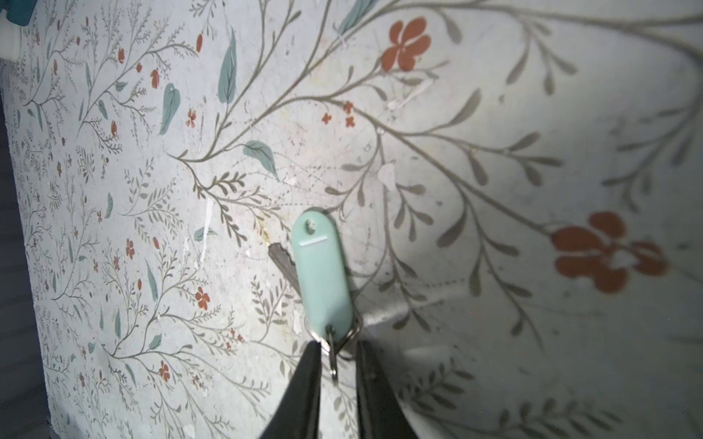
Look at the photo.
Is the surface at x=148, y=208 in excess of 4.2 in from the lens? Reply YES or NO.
YES.
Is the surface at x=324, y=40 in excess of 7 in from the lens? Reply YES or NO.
NO.
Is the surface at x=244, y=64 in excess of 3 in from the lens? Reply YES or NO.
YES.
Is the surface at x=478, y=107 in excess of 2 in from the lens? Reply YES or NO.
YES.
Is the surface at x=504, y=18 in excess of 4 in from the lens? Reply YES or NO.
NO.
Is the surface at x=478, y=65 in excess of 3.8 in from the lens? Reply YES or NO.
NO.
